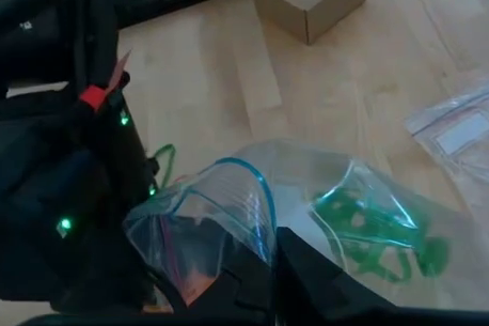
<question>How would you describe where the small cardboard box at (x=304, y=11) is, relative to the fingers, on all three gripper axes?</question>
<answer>right: 70 mm, then up: 102 mm, then forward: 348 mm</answer>
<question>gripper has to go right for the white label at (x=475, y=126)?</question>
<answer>yes</answer>
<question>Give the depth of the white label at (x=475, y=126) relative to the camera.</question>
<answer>343 mm</answer>
